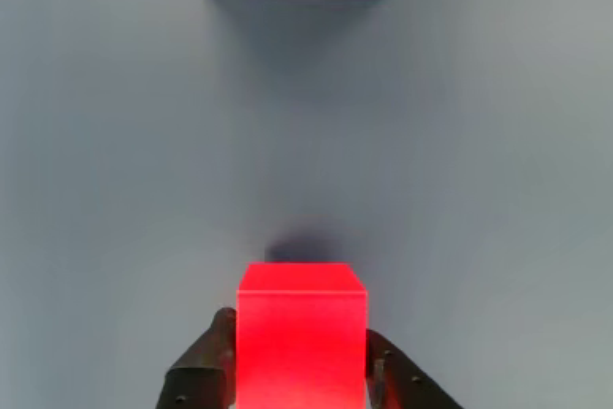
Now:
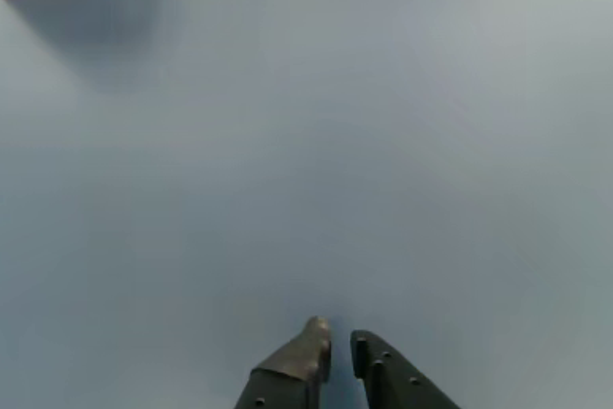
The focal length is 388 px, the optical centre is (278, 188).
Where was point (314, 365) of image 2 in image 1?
on the gripper
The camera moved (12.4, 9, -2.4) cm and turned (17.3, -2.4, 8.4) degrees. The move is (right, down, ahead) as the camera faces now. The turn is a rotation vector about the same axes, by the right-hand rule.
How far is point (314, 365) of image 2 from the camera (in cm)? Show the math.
Match in image 1: it moves with the camera, so can't triangulate
Estimated depth ≈ 9.8 cm
